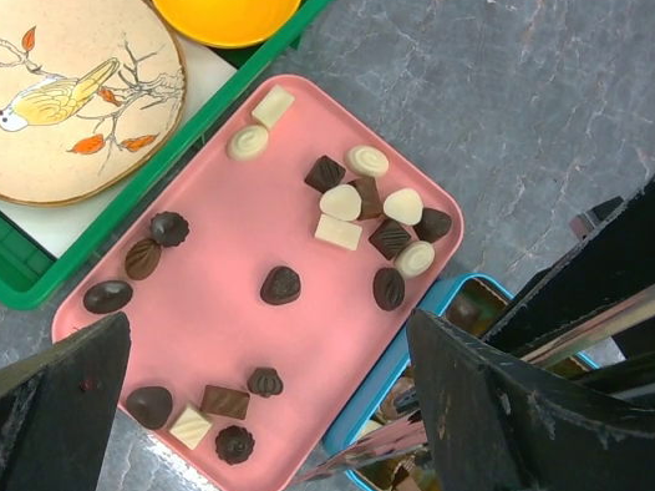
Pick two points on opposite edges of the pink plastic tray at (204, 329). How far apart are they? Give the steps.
Physical span ≈ 27.7 cm
Edge pixels: (173, 395), (382, 141)
Span in the image = √((382 − 173)² + (395 − 141)²) = 329 px
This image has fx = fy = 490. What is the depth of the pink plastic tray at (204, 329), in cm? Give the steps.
Distance = focal length × physical span / span in the image = 490 × 27.7 / 329 = 41.3 cm
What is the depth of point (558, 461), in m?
0.072
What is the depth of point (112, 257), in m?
0.382
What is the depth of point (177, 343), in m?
0.386
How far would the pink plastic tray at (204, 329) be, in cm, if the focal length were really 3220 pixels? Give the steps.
Distance = focal length × physical span / span in the image = 3220 × 27.7 / 329 = 271.1 cm
